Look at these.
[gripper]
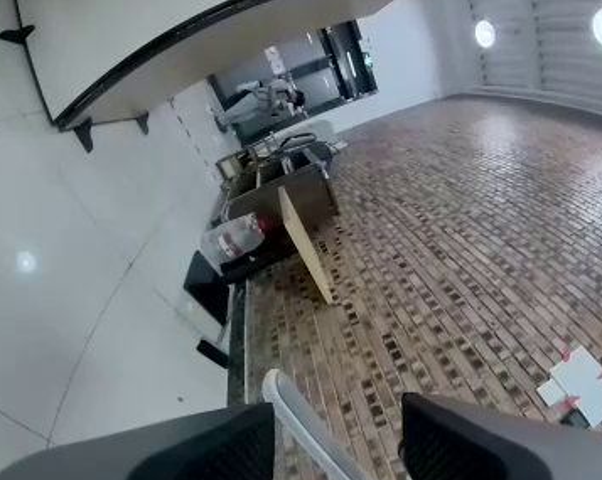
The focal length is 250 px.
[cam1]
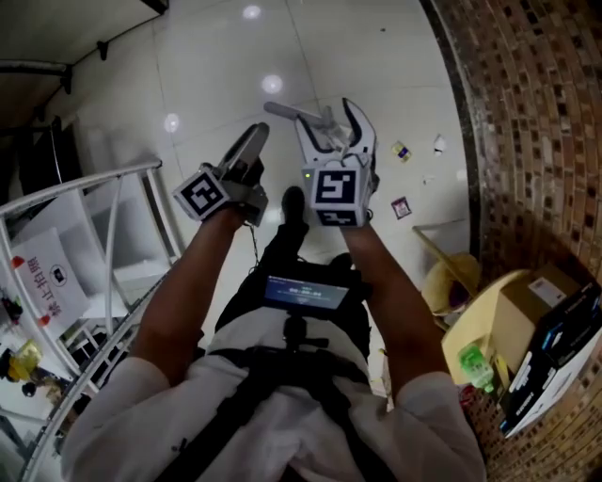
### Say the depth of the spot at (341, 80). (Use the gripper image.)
That's 5.05 m.

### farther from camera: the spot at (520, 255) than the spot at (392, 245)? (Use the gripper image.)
no

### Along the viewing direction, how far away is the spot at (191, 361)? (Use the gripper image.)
It's roughly 1.14 m from the lens.

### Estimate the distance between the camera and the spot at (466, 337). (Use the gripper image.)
I'd estimate 0.94 m.

